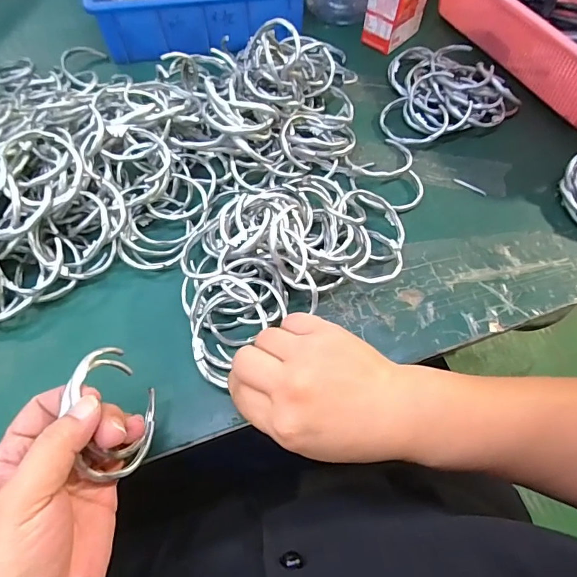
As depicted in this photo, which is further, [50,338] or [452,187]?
[452,187]

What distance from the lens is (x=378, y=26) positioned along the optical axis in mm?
463

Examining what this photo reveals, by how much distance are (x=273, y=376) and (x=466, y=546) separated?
119 millimetres

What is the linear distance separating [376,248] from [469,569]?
0.240 metres

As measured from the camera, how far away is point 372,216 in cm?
38.4

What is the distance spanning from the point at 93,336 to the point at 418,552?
0.839 feet

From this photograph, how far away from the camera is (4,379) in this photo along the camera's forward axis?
1.011 feet

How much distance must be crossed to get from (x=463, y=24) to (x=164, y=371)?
1.661ft

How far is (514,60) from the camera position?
0.446m

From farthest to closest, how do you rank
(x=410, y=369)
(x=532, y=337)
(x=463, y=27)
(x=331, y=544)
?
(x=532, y=337), (x=463, y=27), (x=410, y=369), (x=331, y=544)

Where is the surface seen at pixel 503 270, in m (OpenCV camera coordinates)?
(0.181, -0.016, 0.366)

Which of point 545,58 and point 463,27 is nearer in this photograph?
point 545,58

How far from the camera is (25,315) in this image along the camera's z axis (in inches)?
13.22

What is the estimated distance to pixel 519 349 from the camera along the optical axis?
1.106 m

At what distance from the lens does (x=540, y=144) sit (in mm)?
425

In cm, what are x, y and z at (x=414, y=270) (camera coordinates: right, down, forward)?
(10.6, -1.6, 36.3)

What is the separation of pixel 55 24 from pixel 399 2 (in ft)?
1.407

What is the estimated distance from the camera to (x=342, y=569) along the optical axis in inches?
8.09

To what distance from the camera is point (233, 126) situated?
0.349 metres

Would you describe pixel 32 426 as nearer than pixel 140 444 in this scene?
Yes

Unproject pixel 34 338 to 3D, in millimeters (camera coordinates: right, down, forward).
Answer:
(-194, 38, 326)

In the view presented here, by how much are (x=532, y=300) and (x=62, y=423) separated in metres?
0.345

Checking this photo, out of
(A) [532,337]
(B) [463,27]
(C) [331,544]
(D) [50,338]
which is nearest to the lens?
(C) [331,544]
